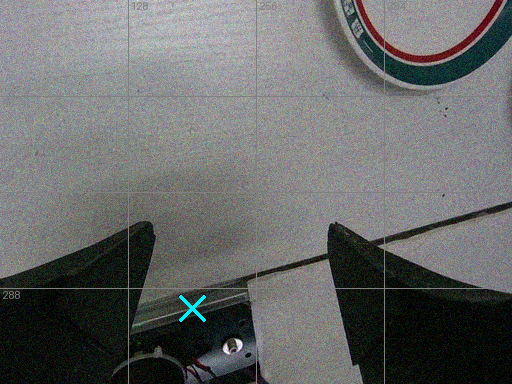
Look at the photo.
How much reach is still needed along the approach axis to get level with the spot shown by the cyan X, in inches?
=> 0.5
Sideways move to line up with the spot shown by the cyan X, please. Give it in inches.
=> 1.8 left
